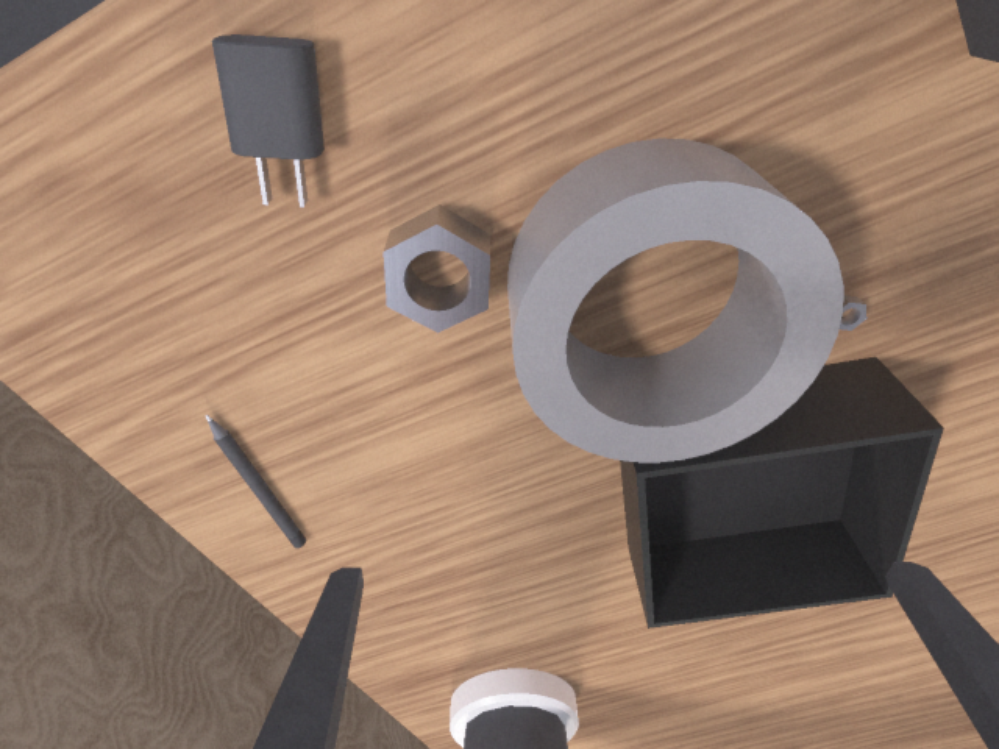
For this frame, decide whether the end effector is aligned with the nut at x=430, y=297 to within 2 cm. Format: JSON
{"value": false}
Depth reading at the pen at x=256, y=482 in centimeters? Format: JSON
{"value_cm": 30.5}
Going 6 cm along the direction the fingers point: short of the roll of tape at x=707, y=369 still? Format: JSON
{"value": true}
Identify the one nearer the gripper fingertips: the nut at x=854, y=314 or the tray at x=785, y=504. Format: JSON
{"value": "nut"}
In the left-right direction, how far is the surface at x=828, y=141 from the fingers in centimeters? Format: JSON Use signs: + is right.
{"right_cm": 9.8}
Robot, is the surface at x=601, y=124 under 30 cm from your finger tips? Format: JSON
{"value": true}
